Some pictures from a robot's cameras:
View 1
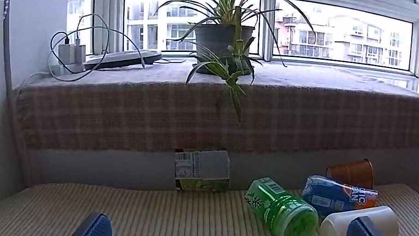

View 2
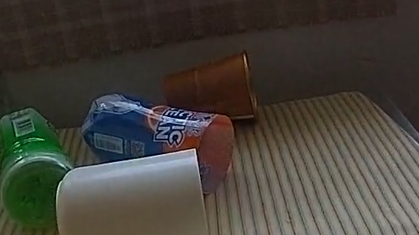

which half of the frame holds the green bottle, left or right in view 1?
Right.

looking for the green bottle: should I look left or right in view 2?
Left.

